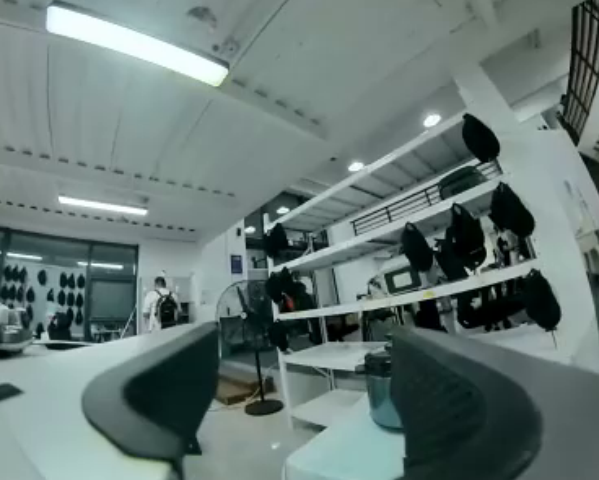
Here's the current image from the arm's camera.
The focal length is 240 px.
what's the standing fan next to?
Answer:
It's standing on the floor next to the white shelving unit.
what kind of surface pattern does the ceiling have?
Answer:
It's made of pale panels with seams and rows of small dark notches along the ridges.
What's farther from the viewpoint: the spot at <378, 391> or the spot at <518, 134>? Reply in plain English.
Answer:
That would be the spot at <518, 134>.
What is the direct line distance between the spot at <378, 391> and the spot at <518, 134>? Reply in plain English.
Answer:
Estimated: 1.69 metres.
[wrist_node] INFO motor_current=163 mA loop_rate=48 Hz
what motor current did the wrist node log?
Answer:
The wrist node logged a motor current of 163 mA.
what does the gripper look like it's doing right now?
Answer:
It looks open and not holding anything, so the exact task isn't clear from this frame.
